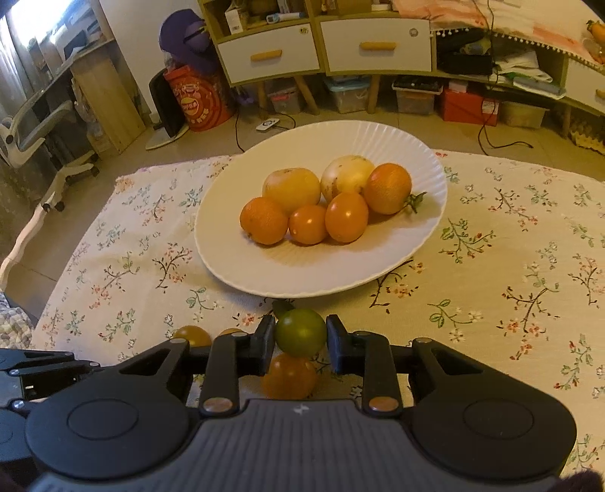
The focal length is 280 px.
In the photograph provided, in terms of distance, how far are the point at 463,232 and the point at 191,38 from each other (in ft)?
3.879

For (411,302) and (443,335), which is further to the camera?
(411,302)

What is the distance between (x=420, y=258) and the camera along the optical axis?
20.1 cm

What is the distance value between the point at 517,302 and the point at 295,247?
7.10 inches

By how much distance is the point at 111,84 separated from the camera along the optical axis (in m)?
1.158

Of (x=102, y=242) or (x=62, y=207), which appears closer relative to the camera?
(x=102, y=242)

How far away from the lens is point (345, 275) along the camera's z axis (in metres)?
0.165

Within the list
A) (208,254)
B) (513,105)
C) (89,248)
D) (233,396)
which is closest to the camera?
(233,396)

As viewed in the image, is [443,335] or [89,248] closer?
[443,335]

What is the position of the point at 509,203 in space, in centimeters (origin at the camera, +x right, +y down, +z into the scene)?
(20.1, -5.2, 21.3)

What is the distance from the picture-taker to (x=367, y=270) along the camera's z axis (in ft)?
0.524

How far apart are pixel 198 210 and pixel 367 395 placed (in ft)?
0.727

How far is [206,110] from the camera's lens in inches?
43.57

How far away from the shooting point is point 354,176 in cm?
21.0

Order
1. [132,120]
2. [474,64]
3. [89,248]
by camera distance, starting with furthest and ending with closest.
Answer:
[132,120]
[474,64]
[89,248]

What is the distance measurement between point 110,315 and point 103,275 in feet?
0.199

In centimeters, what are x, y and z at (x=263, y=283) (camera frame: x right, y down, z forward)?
(-2.3, 1.6, 17.7)

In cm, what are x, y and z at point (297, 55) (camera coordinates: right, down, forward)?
(-0.9, -70.2, 79.5)

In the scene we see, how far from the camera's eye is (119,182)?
386mm

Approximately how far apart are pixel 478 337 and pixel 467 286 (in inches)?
1.57

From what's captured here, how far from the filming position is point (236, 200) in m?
0.257

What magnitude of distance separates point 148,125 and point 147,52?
21.07 inches

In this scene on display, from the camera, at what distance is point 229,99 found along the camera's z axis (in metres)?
1.150
